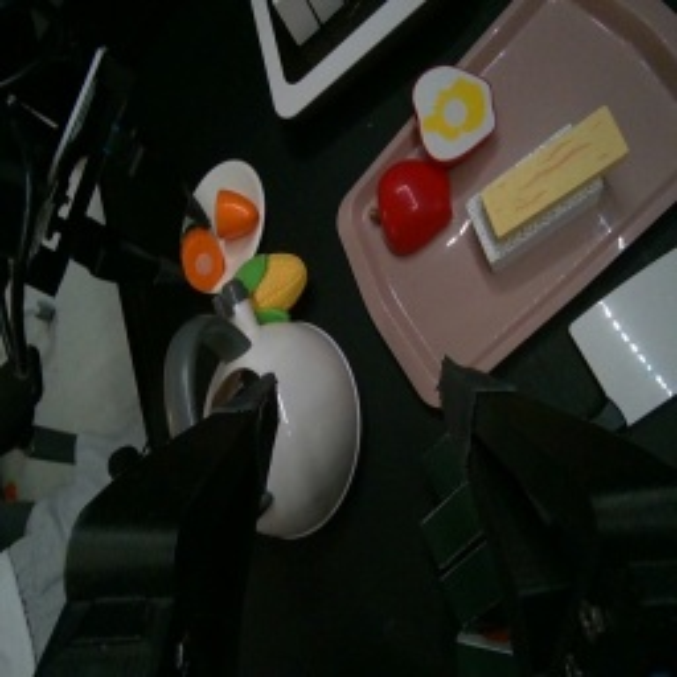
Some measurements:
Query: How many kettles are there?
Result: Just one
Query: the spot at pixel [429, 40] further than 20 cm from cam
Yes or no?
Result: Yes.
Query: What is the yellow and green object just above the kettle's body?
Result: A toy corn cob
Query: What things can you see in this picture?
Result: A kettle, a pink tray, a toy egg, a red toy fruit or vegetable, a yellow block on a white block, toy corn, and orange toy carrot pieces on a white dish.
